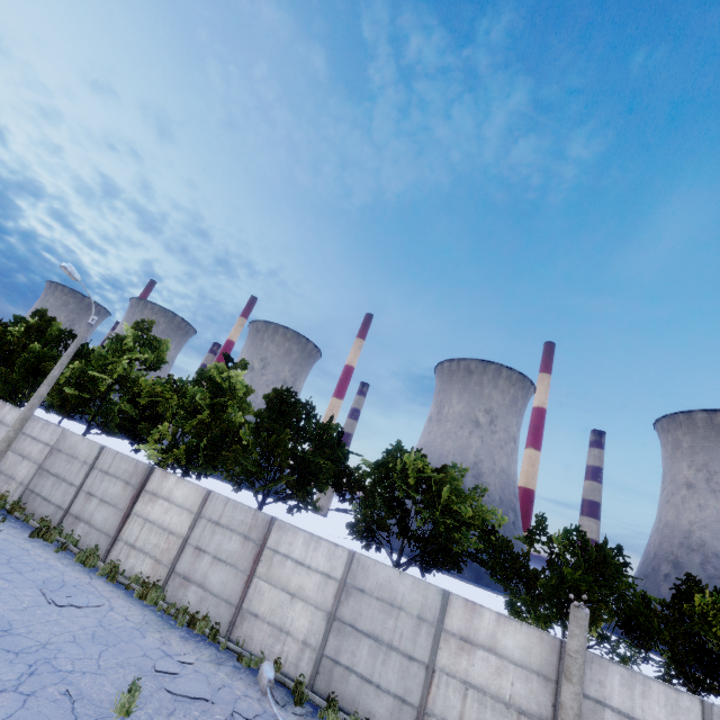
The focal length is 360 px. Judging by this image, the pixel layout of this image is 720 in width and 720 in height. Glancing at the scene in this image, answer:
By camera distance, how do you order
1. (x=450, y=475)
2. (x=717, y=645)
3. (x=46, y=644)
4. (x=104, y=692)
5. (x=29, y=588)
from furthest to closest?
(x=450, y=475), (x=717, y=645), (x=29, y=588), (x=46, y=644), (x=104, y=692)

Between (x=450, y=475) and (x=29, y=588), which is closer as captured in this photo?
(x=29, y=588)

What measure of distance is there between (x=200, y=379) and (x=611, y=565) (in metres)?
21.0

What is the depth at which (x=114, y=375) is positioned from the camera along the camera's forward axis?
21969 mm

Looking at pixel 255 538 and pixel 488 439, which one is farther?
pixel 488 439

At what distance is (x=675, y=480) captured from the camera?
234 ft

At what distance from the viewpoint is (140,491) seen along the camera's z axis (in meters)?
14.4

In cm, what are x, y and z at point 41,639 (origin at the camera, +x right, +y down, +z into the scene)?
(-728, 638, 822)

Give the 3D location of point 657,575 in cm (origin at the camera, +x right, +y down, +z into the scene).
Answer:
(5331, 3860, 6450)

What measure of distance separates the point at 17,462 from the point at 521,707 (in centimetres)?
2202

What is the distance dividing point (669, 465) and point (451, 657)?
90258 millimetres

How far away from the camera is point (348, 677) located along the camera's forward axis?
10.1 metres

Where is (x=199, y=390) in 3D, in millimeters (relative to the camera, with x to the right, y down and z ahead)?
(-8788, 1696, 19734)

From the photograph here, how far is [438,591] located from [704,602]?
8224 millimetres

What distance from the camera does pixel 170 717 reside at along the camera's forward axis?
7.36 metres

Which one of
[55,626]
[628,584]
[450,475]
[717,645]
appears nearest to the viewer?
[55,626]

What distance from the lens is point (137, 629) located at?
10086 mm

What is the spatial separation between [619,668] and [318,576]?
8.09 meters

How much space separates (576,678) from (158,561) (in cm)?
1313

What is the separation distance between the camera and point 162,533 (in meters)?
13.5

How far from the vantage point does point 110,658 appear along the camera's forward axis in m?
8.45

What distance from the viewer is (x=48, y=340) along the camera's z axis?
2320 cm

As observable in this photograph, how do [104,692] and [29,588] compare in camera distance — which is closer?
[104,692]
